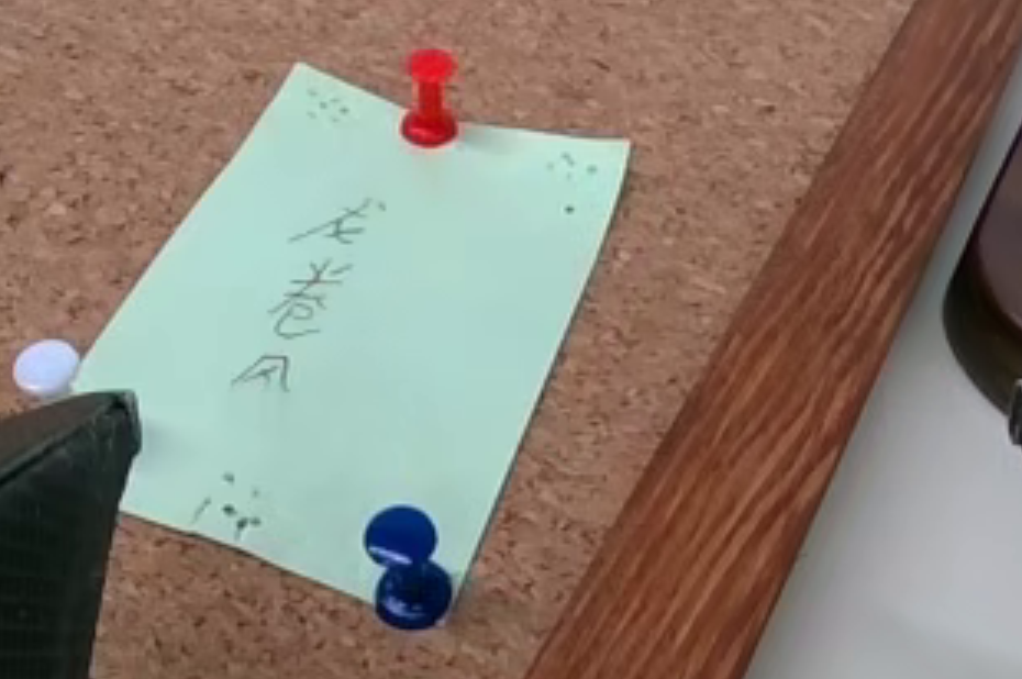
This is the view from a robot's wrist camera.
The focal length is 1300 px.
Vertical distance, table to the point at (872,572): 0.0 centimetres.
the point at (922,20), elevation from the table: 1.6 centimetres.
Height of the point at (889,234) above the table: 1.5 centimetres.
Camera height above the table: 12.4 centimetres.
